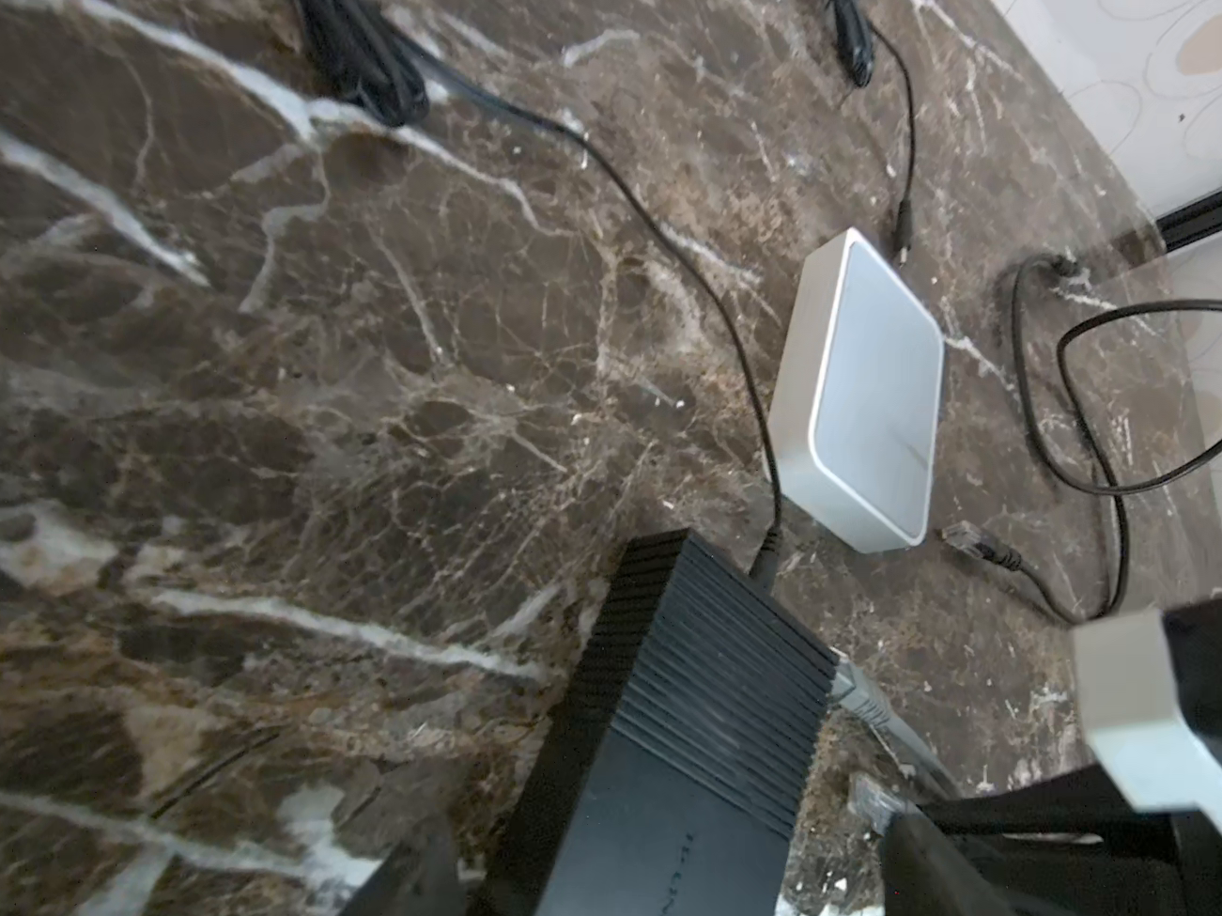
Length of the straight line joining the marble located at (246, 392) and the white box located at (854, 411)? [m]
I get 0.181 meters.
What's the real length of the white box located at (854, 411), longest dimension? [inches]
Maybe 4.4 inches.
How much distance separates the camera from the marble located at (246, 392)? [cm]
Maybe 13.0 centimeters.
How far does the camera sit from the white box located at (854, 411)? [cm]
The white box located at (854, 411) sits about 22.5 centimeters away.
